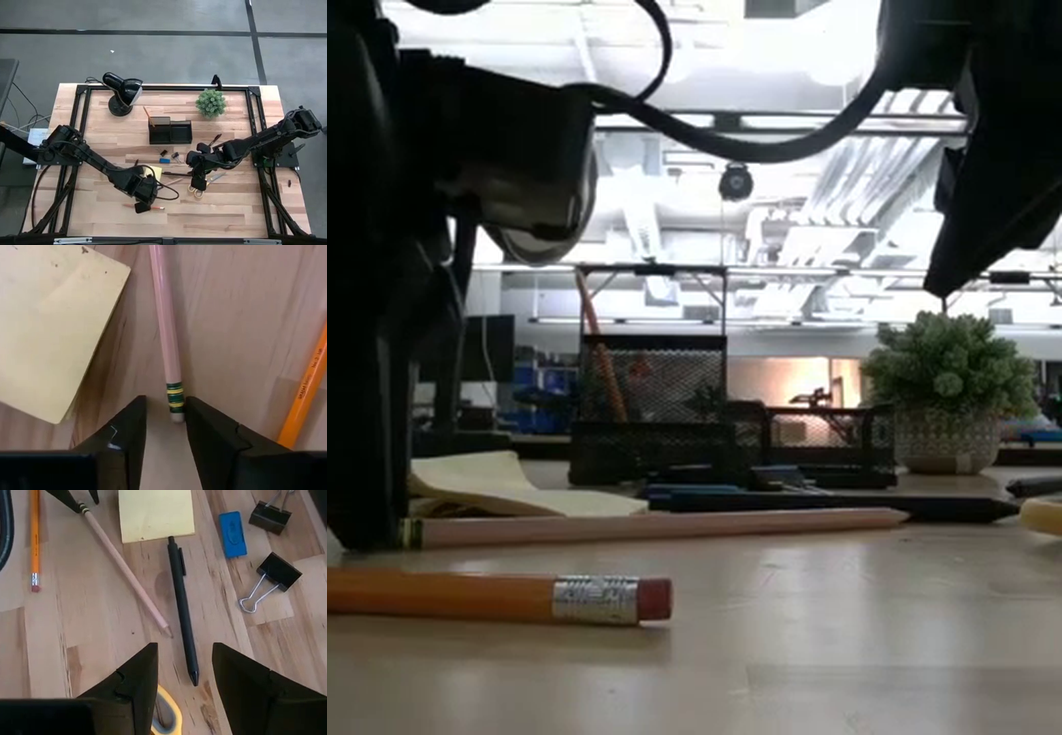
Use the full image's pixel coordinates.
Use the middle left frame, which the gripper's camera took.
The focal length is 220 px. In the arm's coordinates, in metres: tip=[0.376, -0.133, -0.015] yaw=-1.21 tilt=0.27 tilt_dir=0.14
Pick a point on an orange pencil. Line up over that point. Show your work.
Orange pencil: pixel (318, 361)
Where the gripper would land: (170, 407)
Error right in the image ≈ 0.074 m
Error up in the image ≈ 0.022 m
Image right, in the arm's axes = (cos(yaw), sin(yaw)) = (cos(-1.21), sin(-1.21)) = (0.353, -0.936)
Image up, in the arm's axes = (-sin(yaw), cos(yaw)) = (0.936, 0.353)
Move = error right × image right + error up × image up = 0.074 × (0.353, -0.936) + 0.022 × (0.936, 0.353) = (0.047, -0.061) m
Goal = tip + move = (0.376, -0.133) + (0.047, -0.061) = (0.423, -0.194) m
Distance to move = √(0.047² + (-0.061)²) = 0.077 m
Lined up to begin with (within 0.02 m)? 0.077 ≥ 0.02, so no
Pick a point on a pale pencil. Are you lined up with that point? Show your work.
Pale pencil: pixel (163, 326)
Where the gripper would land: (170, 407)
Error right in the image ≈ -0.003 m
Error up in the image ≈ 0.040 m
Image right, in the arm's axes = (cos(yaw), sin(yaw)) = (cos(-1.21), sin(-1.21)) = (0.353, -0.936)
Image up, in the arm's axes = (-sin(yaw), cos(yaw)) = (0.936, 0.353)
Move = error right × image right + error up × image up = -0.003 × (0.353, -0.936) + 0.040 × (0.936, 0.353) = (0.036, 0.017) m
Goal = tip + move = (0.376, -0.133) + (0.036, 0.017) = (0.412, -0.116) m
Distance to move = √(0.036² + 0.017²) = 0.040 m
Lined up (within 0.02 m)? 0.040 ≥ 0.02, so no
